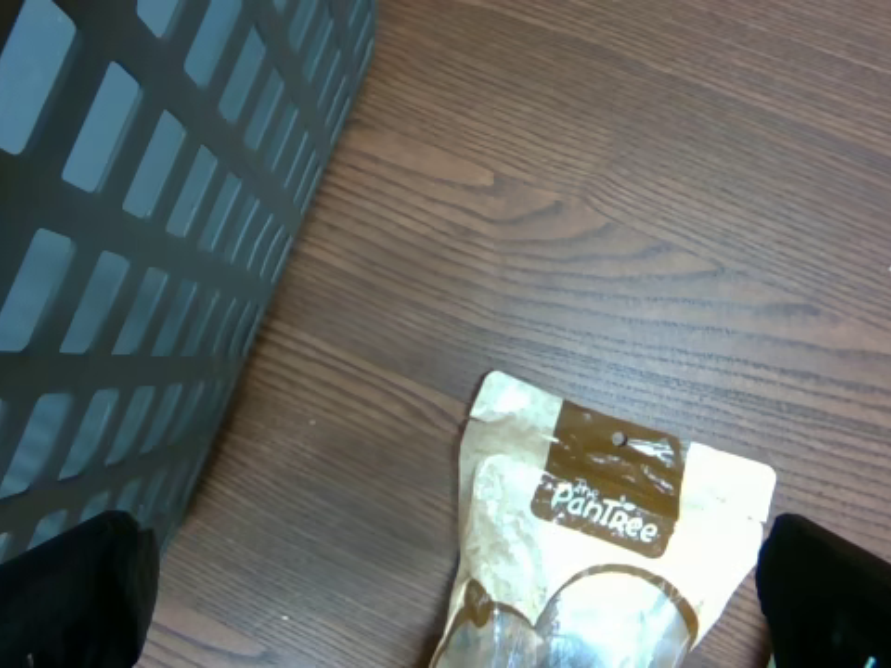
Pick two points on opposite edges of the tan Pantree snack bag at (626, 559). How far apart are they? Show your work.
Real size ≈ 14.3 cm
Opposite edges: (458, 517), (735, 587)
Size in pixels = √((735 − 458)² + (587 − 517)²) = 286 px
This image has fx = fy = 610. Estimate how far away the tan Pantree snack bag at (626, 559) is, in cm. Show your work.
Depth = focal length × real size / size in pixels = 610 × 14.3 / 286 = 30.5 cm
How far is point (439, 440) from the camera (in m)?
0.323
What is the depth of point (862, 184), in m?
0.322
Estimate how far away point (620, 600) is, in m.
0.297
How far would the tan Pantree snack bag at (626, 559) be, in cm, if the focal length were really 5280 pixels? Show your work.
Depth = focal length × real size / size in pixels = 5280 × 14.3 / 286 = 264.0 cm
